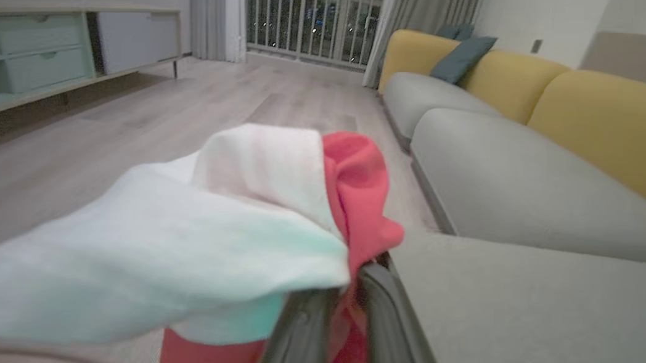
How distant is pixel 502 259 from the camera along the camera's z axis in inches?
18.65

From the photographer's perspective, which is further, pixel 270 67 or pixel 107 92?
pixel 270 67

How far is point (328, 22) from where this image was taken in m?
3.91

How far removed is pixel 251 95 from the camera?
8.453ft

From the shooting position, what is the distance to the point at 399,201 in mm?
1370

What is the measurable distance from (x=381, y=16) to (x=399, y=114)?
2.24 metres

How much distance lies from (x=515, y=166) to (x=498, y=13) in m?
2.79

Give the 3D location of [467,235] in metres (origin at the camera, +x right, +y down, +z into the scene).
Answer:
(0.447, 0.167, 0.922)

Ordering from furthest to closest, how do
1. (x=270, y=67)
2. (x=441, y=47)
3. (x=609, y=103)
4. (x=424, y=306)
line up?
(x=270, y=67)
(x=441, y=47)
(x=609, y=103)
(x=424, y=306)

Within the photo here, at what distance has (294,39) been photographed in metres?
3.99

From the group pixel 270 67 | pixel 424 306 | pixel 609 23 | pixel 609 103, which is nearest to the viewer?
pixel 424 306

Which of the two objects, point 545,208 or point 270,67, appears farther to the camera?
point 270,67

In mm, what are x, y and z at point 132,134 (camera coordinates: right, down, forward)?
(-942, -236, 1583)

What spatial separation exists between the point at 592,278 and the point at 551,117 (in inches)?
53.75

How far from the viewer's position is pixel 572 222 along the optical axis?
2.188ft

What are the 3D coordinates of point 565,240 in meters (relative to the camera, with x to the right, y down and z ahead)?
(0.536, 0.132, 0.638)

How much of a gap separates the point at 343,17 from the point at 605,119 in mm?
3402

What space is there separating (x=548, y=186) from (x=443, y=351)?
71.1cm

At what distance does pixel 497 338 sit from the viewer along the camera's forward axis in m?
0.34

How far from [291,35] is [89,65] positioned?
2774mm

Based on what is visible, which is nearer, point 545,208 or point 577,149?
point 545,208

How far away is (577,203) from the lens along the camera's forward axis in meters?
0.74

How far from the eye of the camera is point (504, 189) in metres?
0.82
